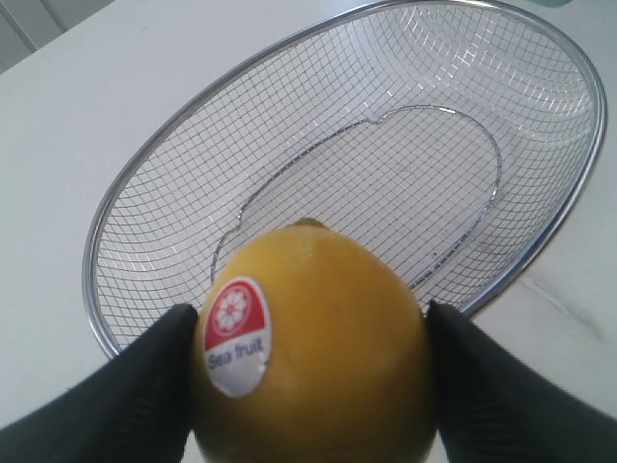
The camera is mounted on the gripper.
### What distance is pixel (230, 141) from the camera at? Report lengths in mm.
335 millimeters

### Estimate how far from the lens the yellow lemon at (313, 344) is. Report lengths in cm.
9.1 centimeters

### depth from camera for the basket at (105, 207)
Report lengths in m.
0.274 meters

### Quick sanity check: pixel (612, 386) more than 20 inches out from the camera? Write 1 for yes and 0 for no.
0

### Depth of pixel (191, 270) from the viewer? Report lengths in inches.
12.5 inches

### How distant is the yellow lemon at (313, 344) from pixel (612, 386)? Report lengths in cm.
22.0 centimeters

